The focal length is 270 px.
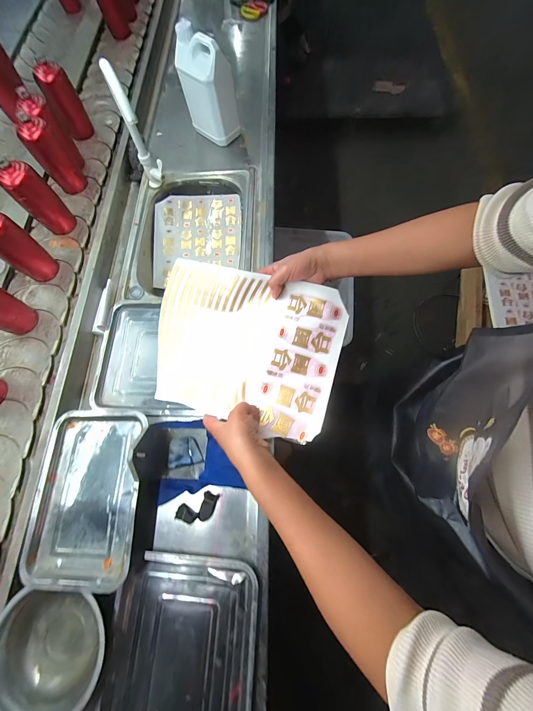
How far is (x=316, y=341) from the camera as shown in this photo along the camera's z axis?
44.6 centimetres

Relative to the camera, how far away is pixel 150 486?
54.1 centimetres

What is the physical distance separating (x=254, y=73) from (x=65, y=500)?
1.594 meters

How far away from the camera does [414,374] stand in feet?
4.430

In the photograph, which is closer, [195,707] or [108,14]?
[195,707]

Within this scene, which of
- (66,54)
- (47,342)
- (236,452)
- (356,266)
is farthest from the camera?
(66,54)

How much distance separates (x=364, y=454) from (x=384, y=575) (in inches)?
17.12

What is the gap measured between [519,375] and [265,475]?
0.870 feet

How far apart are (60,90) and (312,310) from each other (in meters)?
1.057

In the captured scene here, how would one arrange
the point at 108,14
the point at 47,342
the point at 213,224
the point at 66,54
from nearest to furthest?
the point at 47,342, the point at 213,224, the point at 108,14, the point at 66,54

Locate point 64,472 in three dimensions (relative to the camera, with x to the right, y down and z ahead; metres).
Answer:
(-0.410, 0.238, 0.553)

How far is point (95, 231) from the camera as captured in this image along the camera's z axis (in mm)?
780

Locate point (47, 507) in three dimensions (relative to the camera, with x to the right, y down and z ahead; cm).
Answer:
(-42.9, 29.8, 53.6)

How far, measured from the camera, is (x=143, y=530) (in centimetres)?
51.9

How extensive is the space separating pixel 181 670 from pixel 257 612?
0.560 feet

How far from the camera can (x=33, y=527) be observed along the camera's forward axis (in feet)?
1.725

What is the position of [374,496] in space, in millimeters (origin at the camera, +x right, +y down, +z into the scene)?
(254, 334, 645)

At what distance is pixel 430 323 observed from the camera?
4.340 ft

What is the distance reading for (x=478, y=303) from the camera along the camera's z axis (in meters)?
0.888

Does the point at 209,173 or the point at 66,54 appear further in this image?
the point at 66,54

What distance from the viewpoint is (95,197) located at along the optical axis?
81.8 centimetres

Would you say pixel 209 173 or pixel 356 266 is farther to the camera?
pixel 209 173

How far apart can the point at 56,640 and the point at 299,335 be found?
0.704m
